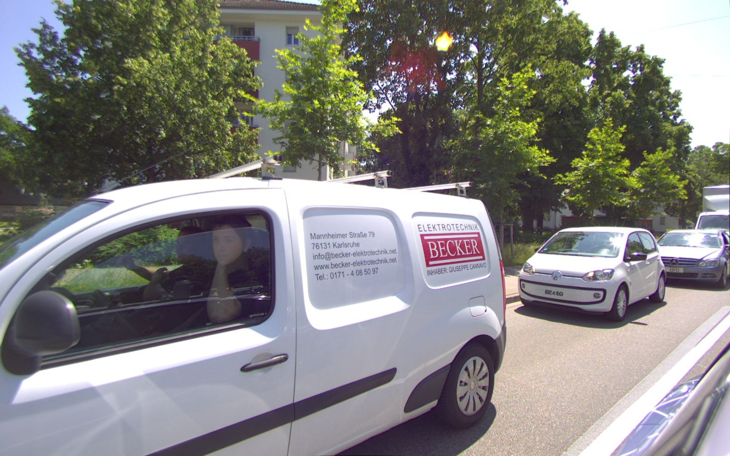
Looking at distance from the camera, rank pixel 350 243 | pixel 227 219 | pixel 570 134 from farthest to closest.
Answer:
pixel 570 134
pixel 350 243
pixel 227 219

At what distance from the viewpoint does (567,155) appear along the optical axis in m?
23.7

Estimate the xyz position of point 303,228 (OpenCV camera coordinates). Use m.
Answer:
(-0.30, 0.03, 2.00)

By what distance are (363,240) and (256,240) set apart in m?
0.62

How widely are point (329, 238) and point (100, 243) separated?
1.07 meters

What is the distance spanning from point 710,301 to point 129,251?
10.0 m

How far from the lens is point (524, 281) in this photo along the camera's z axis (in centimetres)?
682

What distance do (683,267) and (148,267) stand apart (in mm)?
11930

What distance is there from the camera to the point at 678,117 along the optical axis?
114ft

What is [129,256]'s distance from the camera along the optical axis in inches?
104

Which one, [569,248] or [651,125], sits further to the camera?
[651,125]

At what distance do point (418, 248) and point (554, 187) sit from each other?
25168 millimetres

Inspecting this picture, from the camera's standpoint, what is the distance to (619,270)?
599cm

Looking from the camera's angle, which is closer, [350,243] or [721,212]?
[350,243]

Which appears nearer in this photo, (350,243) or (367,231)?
(350,243)

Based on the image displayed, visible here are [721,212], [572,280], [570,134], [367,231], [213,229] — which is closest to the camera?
[213,229]

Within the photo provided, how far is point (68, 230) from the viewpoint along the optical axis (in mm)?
1383

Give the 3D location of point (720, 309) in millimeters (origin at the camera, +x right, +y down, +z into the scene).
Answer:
(6490, 1483, 6793)

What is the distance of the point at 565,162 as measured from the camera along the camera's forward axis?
24.4m

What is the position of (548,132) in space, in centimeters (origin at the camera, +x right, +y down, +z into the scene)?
(1225, -573, 2454)

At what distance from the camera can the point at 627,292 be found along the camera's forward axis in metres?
6.08

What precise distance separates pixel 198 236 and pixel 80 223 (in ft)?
1.40

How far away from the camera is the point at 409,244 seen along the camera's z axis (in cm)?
251
